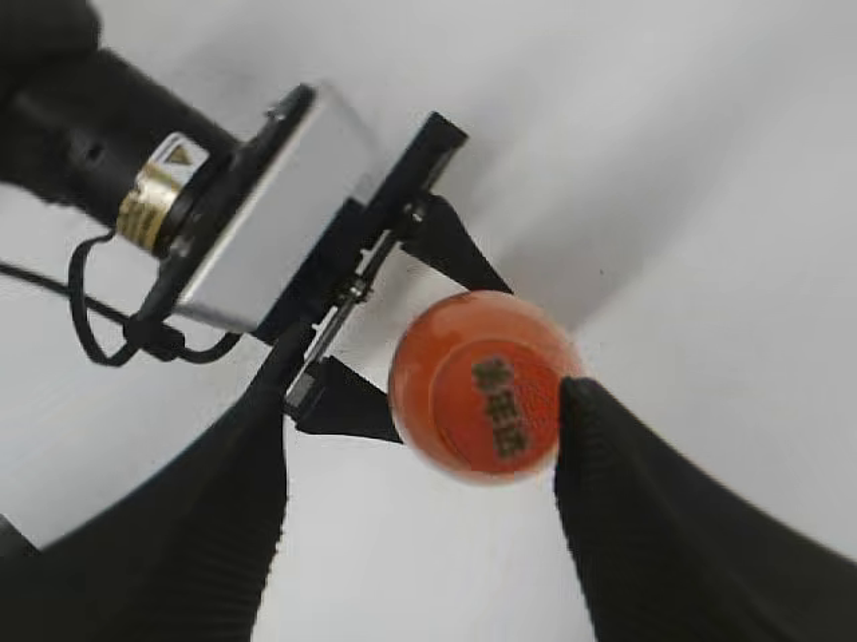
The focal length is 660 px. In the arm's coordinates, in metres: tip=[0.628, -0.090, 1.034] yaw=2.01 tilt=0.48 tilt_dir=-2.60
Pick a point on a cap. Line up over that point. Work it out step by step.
Cap: at (493, 388)
Spot straight below the gripper: (429, 413)
Gap right in the picture ~ 0.014 m
Gap up in the picture ~ 0.007 m
Picture right, in the arm's axes = (cos(yaw), sin(yaw)) = (cos(2.01), sin(2.01)) = (-0.425, 0.905)
Picture up, in the arm's axes = (-sin(yaw), cos(yaw)) = (-0.905, -0.425)
Move = gap right * picture right + gap up * picture up = 0.014 * (-0.425, 0.905) + 0.007 * (-0.905, -0.425) = (-0.012, 0.010) m
Target = tip + move = (0.628, -0.090) + (-0.012, 0.010) = (0.616, -0.080) m
Distance to move = sqrt((-0.012)**2 + 0.010**2) = 0.016 m
Lined up before moving (within 0.02 m)? 0.016 < 0.02, so yes
